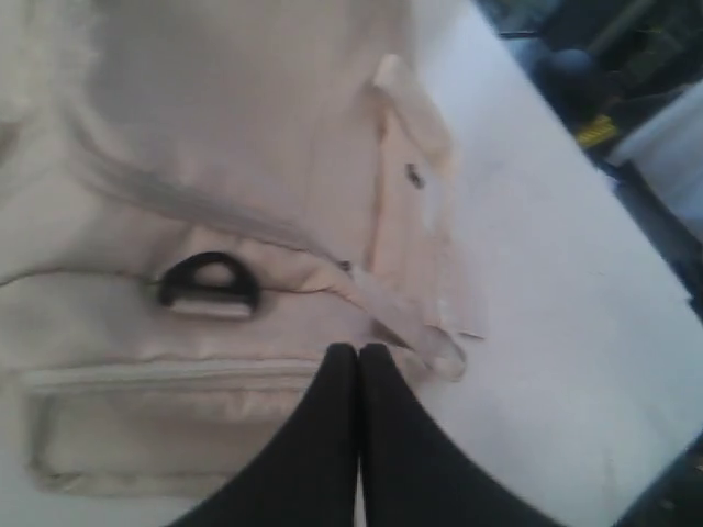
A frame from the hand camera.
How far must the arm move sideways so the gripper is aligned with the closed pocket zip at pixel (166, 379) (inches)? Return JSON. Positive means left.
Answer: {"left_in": 3.4}
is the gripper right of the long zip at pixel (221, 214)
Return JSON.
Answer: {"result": true}
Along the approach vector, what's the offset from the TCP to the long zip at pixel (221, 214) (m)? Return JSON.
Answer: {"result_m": 0.165}
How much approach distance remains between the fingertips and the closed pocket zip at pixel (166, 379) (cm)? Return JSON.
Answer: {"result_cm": 11.3}
